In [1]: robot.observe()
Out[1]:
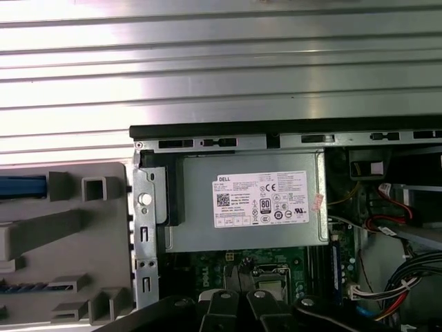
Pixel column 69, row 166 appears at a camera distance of 37 cm.
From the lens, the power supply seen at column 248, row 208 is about 22 cm away.
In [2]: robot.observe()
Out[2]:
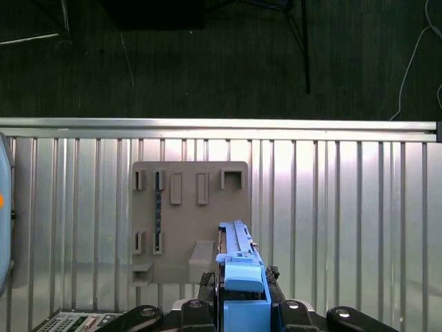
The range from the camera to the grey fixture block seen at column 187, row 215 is 48 cm.
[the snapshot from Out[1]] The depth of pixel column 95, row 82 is 38 cm.
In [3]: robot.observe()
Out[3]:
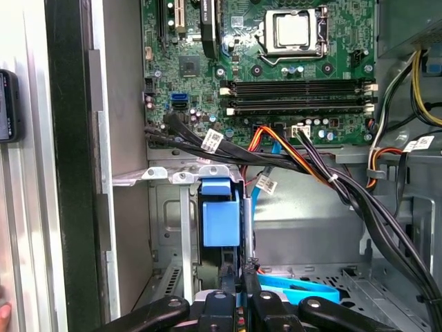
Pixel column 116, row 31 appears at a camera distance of 21 cm.
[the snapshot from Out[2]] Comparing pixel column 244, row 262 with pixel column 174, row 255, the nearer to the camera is pixel column 244, row 262.
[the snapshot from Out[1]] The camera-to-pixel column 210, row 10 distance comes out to 38 cm.
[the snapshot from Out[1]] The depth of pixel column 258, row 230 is 22 cm.
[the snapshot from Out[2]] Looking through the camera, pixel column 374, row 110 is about 126 cm away.
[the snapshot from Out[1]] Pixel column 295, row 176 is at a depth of 22 cm.
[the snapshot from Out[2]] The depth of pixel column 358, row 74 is 126 cm.
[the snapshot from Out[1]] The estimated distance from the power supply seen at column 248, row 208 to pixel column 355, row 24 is 34 cm.
